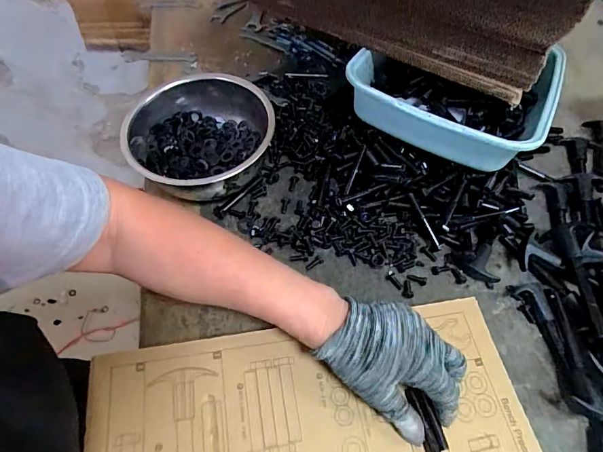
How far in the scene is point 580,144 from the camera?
1.857 ft

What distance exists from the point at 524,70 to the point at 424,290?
27.4cm

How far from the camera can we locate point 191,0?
0.720 m

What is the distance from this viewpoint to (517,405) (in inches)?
14.37

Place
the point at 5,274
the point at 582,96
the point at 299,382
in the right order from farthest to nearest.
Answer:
the point at 582,96 > the point at 299,382 > the point at 5,274

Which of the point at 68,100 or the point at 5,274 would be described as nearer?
the point at 5,274

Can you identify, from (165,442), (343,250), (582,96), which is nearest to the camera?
(165,442)

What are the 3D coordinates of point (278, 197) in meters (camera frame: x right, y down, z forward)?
(-0.029, -0.035, 0.490)

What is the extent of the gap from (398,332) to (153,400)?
0.218 m

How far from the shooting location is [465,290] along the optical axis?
1.441 ft

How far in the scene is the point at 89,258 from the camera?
0.320m

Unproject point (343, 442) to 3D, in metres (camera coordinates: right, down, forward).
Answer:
(0.036, 0.185, 0.335)

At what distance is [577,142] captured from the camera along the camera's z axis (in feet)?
1.867

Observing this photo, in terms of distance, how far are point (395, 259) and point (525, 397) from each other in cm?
18.2

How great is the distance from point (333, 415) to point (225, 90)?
38.9cm

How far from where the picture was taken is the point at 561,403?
0.382 meters

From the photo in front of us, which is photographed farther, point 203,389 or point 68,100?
point 68,100

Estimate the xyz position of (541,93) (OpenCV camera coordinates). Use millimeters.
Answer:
(323, -178, 527)

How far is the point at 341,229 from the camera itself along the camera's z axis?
46.1cm

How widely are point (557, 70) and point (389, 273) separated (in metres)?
0.388

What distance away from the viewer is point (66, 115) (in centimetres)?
89.2

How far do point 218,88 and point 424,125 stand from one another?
0.836 feet

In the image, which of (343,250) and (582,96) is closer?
(343,250)
